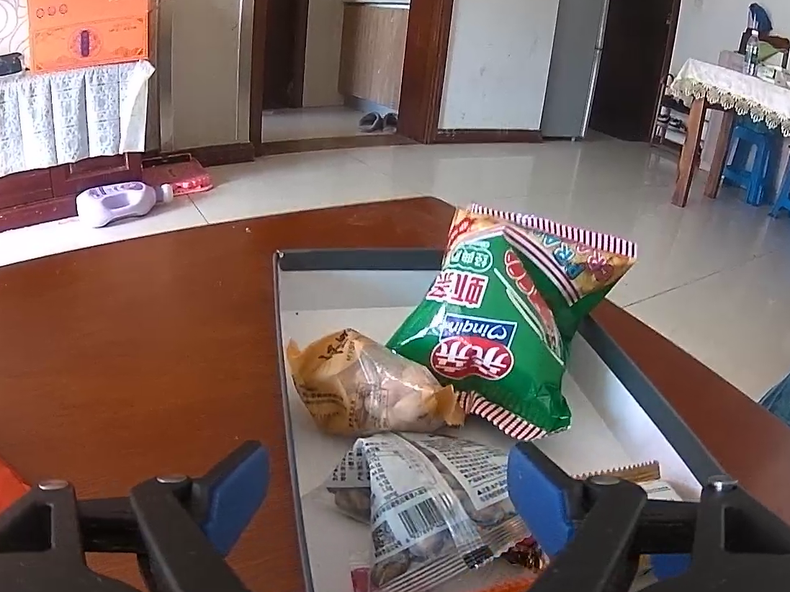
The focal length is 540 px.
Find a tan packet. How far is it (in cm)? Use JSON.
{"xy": [356, 386], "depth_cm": 22.6}
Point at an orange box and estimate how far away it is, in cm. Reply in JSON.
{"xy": [88, 6], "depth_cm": 125.6}
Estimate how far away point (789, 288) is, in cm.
175.3
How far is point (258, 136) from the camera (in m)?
2.261
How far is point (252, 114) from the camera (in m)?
2.176
